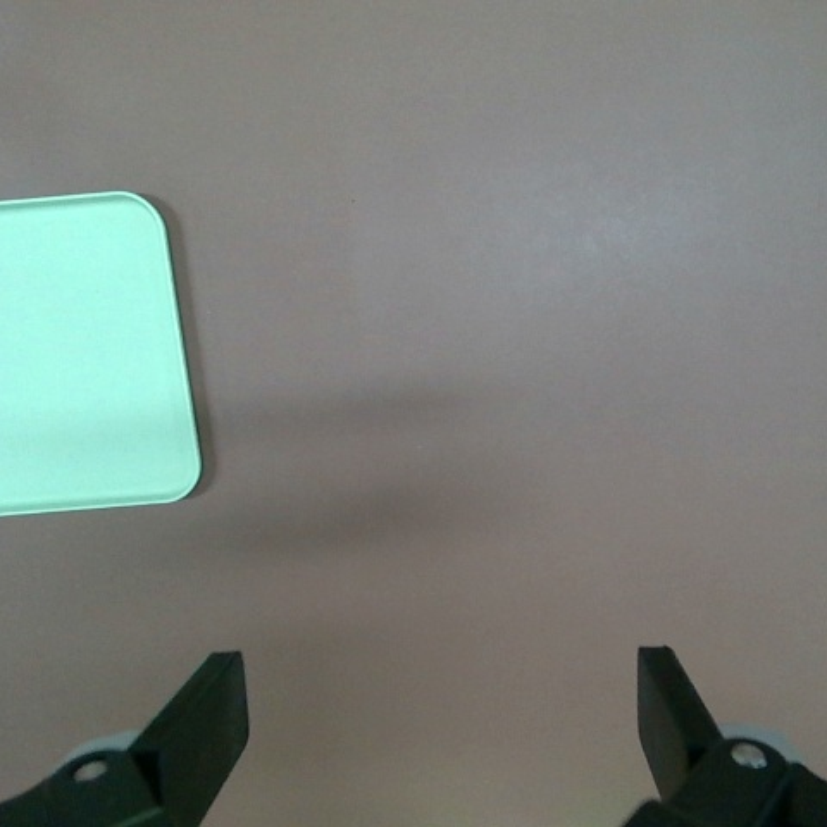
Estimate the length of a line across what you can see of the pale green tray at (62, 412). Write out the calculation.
Actual span ≈ 26.7 cm
Edges: (43, 199), (67, 508)
Span in the image = √((67 − 43)² + (508 − 199)²) = 310 px
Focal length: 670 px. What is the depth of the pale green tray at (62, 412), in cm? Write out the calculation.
Distance from the camera = focal length × actual span ÷ span in the image = 670 × 26.7 ÷ 310 = 57.7 cm
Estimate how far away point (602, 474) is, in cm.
59.0
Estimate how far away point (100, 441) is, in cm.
58.3
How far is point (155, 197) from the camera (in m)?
0.550
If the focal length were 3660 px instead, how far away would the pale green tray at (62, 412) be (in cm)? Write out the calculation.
Distance from the camera = focal length × actual span ÷ span in the image = 3660 × 26.7 ÷ 310 = 315.2 cm
